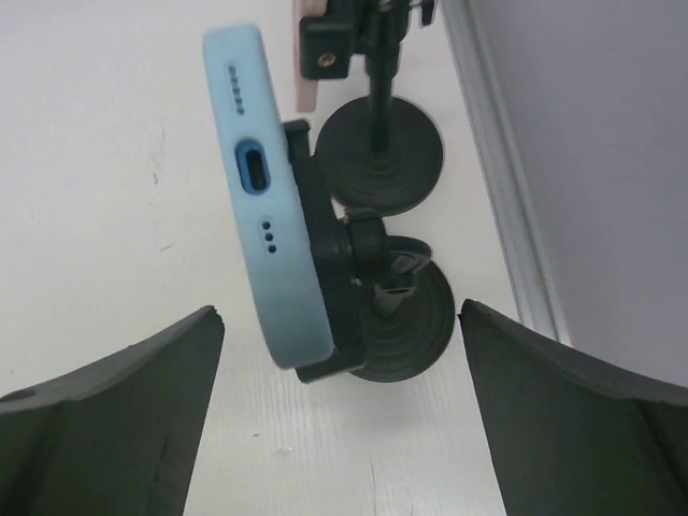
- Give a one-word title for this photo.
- Phone
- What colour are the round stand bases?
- Black
- Given pixel (382, 299) and pixel (446, 56), return the one farther from the camera. Tell me briefly.
- Pixel (446, 56).
- What's the range from the camera to the light blue phone @ (270, 215)? Tell me briefly.
- 0.121 metres, roughly.
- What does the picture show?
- A phone in a case is held by a black stand with a round base on a white surface, with a second stand behind it and gripper fingers in front.
